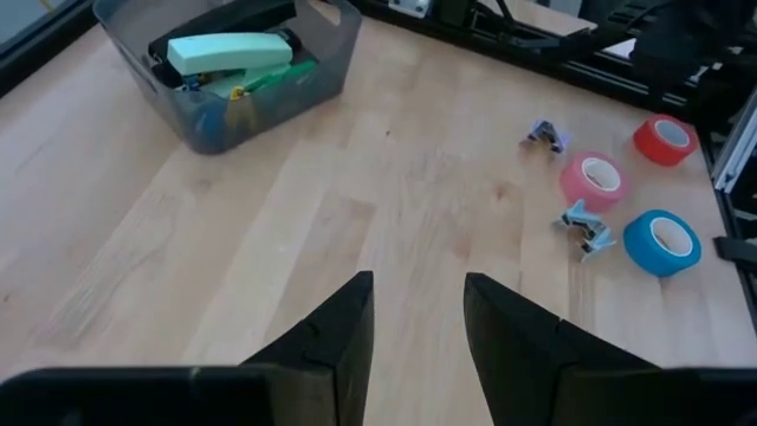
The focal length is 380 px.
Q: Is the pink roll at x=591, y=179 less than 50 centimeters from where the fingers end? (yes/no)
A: Yes
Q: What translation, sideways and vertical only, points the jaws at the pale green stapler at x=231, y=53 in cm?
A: Left 14.7 centimeters, up 7.7 centimeters
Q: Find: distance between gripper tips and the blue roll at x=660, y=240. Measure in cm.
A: 36.0 centimeters
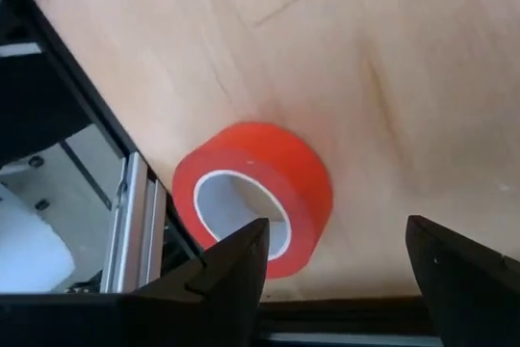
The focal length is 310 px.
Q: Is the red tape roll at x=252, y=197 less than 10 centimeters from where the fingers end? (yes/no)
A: Yes
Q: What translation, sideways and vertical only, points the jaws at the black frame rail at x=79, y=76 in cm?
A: Left 11.3 centimeters, up 4.8 centimeters
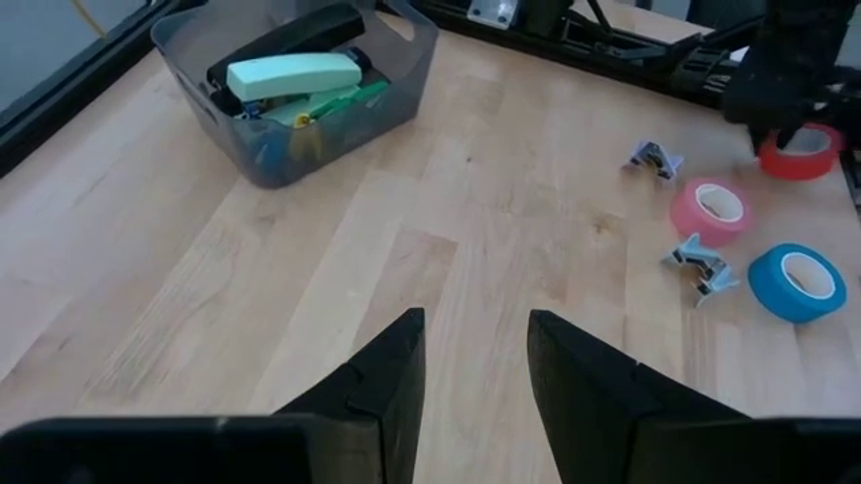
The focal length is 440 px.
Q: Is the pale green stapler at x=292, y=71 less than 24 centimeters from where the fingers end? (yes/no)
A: No
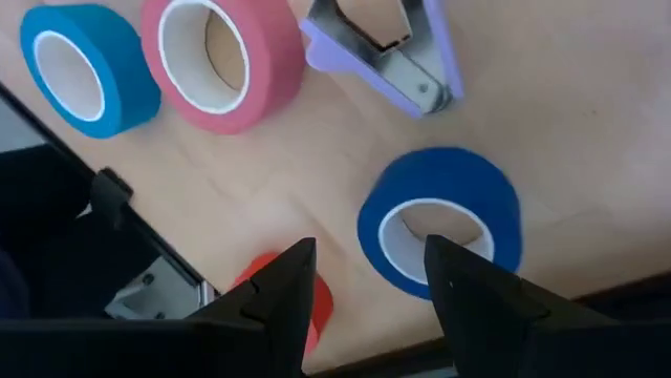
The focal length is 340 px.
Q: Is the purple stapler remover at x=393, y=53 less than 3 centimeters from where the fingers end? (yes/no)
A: No
